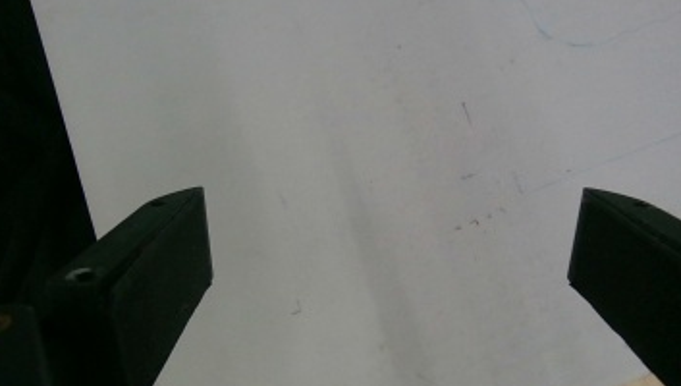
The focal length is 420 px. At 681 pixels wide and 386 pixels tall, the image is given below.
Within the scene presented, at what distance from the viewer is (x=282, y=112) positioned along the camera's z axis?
260 mm

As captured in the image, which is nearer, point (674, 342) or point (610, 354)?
point (674, 342)

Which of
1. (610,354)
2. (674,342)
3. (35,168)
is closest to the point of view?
(674,342)

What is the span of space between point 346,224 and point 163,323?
18.0 centimetres

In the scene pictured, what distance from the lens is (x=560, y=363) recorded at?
0.796 feet

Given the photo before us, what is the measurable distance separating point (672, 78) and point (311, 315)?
0.269 m

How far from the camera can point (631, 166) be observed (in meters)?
0.252

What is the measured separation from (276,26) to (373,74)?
0.069 m

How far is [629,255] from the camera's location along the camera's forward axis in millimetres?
78

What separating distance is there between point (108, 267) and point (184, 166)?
20.4 centimetres

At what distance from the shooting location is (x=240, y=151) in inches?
10.17

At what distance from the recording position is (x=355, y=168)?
10.06 inches

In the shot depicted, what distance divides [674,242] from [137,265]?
0.294 ft

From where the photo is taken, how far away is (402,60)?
0.261 m

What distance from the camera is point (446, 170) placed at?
0.254m

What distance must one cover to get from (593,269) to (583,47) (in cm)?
22.6

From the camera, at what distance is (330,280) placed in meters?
0.250

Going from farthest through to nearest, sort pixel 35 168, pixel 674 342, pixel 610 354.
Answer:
1. pixel 35 168
2. pixel 610 354
3. pixel 674 342

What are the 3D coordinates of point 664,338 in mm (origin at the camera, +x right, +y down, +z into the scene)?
(56, 25, 71)

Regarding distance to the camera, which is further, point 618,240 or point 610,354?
point 610,354

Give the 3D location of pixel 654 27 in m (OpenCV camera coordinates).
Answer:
(0.202, -0.106, 0.259)

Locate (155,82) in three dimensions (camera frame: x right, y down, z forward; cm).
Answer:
(-11.6, -7.0, 26.4)

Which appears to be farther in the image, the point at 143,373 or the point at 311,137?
the point at 311,137
